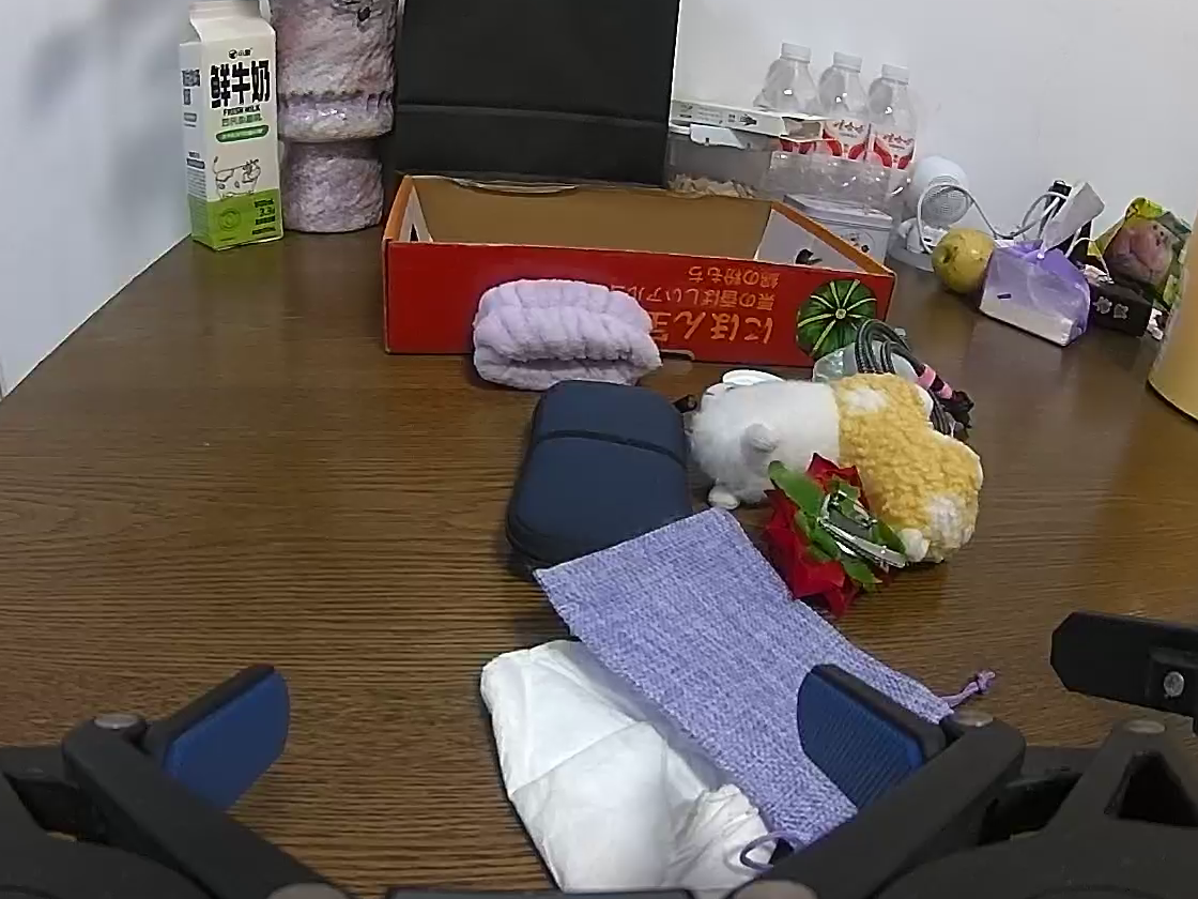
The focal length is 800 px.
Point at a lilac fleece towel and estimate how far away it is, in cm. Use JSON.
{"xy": [538, 333], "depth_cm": 42.1}
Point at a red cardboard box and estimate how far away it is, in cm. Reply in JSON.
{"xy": [431, 280], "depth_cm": 45.2}
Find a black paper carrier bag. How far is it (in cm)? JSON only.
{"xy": [538, 29], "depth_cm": 64.8}
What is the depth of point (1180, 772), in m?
0.066
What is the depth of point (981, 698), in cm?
25.4
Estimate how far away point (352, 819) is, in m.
0.204
